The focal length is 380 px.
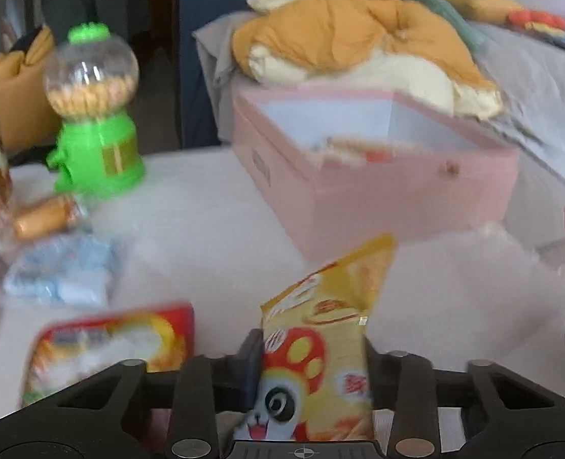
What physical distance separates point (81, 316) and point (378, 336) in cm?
16.7

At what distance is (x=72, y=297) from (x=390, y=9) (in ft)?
3.683

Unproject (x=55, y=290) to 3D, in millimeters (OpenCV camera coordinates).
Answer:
(-129, 33, 186)

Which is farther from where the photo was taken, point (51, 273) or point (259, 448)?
point (51, 273)

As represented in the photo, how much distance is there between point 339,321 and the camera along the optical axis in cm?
11.3

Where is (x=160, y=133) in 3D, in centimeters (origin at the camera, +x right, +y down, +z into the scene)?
(-63.8, -50.0, 186.7)

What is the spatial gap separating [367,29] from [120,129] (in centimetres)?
77.8

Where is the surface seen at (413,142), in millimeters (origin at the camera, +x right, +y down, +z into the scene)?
(146, -99, 404)

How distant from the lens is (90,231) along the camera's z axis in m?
0.260

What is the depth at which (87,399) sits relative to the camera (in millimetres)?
72

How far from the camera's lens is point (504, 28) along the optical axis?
0.854 metres

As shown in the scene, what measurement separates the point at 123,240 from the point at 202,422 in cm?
21.4

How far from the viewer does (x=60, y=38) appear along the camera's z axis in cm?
96.3

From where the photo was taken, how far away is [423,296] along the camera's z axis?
0.729ft

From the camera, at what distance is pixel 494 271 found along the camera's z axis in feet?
0.804

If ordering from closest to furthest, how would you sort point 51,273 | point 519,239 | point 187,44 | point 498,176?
point 51,273 → point 498,176 → point 519,239 → point 187,44

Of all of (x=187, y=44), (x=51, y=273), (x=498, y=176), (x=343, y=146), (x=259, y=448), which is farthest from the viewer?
(x=187, y=44)

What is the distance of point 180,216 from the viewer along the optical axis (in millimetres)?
285

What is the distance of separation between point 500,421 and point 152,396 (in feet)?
0.261

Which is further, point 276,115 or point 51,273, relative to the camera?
point 276,115

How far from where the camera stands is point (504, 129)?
806 millimetres

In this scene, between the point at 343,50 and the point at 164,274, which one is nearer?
the point at 164,274

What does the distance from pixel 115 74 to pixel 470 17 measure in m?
1.072
